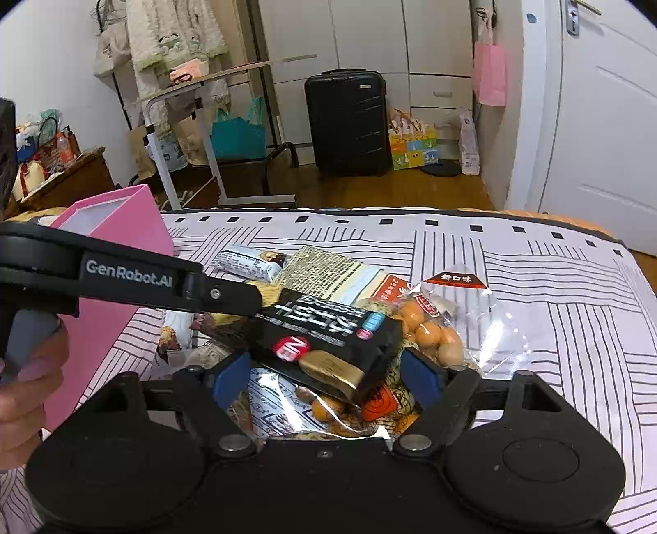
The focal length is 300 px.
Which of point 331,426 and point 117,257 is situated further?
point 331,426

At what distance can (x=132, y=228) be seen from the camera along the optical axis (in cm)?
29.0

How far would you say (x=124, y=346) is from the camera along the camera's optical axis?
0.873ft

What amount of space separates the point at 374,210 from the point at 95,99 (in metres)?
1.86

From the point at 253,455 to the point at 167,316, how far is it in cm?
23.4

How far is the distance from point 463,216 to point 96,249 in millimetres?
377

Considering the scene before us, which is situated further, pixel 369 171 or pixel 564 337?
pixel 369 171

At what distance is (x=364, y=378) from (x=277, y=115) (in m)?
1.62

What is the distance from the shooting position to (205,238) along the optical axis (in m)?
0.40

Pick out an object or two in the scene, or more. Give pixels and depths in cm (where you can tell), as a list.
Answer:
- cracker pack [329, 337]: 15.0 cm
- white door [600, 123]
- black suitcase [349, 123]: 126.2 cm

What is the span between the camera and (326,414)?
141 mm

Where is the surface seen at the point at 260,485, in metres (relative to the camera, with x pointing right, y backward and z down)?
(-0.011, -0.046, 0.036)

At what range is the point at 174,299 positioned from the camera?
97 millimetres

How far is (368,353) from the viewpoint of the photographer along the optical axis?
141 millimetres

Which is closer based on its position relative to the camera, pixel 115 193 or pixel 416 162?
pixel 115 193

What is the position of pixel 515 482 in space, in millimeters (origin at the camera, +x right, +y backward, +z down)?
(34, -38, 35)

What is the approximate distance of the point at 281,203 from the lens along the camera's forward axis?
1284 mm

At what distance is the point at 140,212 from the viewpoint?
300 mm
